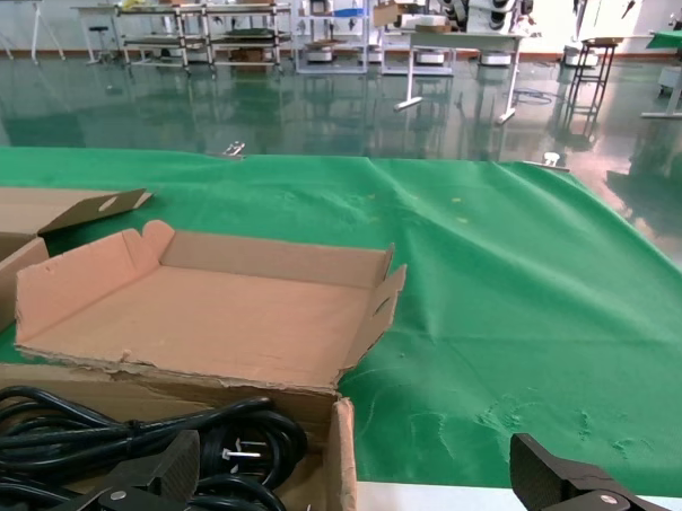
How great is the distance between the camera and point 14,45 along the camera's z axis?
17.101 ft

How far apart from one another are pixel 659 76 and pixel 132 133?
192.82 inches

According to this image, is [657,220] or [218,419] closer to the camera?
[218,419]

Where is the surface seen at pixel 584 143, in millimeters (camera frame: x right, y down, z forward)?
(1588, -730, 2876)

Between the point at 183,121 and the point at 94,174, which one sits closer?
the point at 94,174

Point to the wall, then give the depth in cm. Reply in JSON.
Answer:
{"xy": [341, 465], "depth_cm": 21.0}

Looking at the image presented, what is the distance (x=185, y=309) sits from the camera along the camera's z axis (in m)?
0.37

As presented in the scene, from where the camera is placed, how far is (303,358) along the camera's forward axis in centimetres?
31.2

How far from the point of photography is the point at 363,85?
4160 millimetres

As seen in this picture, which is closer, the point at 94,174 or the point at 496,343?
the point at 496,343

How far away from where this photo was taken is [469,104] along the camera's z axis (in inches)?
142.49

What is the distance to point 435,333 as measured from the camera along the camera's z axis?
0.36 meters

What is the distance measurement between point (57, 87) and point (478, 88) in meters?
3.99

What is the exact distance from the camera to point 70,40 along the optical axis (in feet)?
17.00

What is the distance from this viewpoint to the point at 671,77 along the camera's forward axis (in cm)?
377.4

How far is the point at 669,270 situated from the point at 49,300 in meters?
0.55

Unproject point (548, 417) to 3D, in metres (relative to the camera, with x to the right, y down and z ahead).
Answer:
(0.136, 0.107, 0.287)

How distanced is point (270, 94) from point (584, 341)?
4.01 m
